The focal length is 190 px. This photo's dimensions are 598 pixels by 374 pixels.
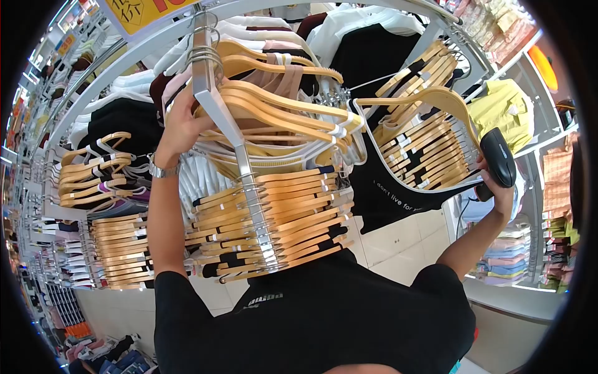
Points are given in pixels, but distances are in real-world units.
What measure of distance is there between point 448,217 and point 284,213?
1.74 meters

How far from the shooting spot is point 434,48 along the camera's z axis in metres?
0.28

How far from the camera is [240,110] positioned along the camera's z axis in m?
0.26

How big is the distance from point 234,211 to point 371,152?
0.34m

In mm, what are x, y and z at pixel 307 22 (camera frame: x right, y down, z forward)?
(60, -677, 573)

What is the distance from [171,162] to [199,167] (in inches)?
17.40

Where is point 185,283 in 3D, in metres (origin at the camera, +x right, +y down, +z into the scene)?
(-0.197, 0.179, 0.279)

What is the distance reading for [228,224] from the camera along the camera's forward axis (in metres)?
0.38

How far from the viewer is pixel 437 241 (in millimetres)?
1302

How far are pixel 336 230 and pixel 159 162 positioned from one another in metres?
0.41

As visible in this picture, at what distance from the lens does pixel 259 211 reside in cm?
28.2

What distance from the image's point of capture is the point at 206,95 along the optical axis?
157mm

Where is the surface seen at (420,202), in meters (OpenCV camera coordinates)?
(0.330, 0.044, 0.413)

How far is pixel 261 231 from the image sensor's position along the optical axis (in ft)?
0.91

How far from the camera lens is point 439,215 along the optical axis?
4.474ft

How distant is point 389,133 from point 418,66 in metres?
0.24

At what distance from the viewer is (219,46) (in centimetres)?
25.7
